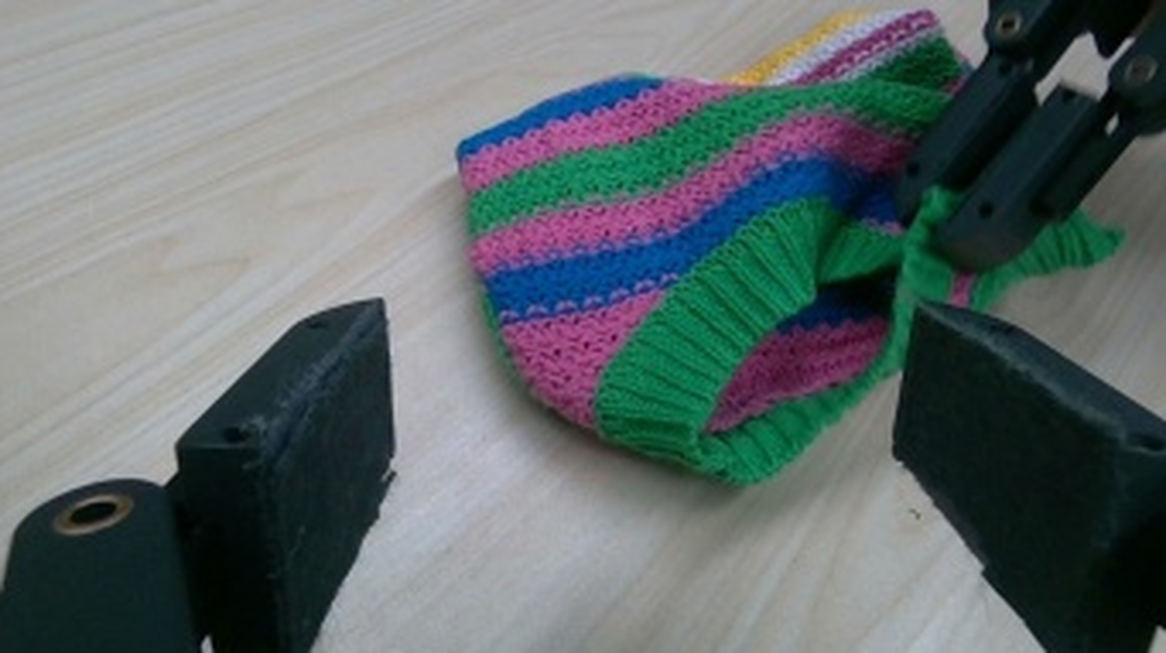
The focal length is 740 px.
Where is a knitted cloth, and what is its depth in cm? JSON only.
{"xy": [706, 268], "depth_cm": 16.4}
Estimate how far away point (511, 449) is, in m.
0.17
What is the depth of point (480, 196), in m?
0.19
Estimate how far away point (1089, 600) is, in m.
0.07
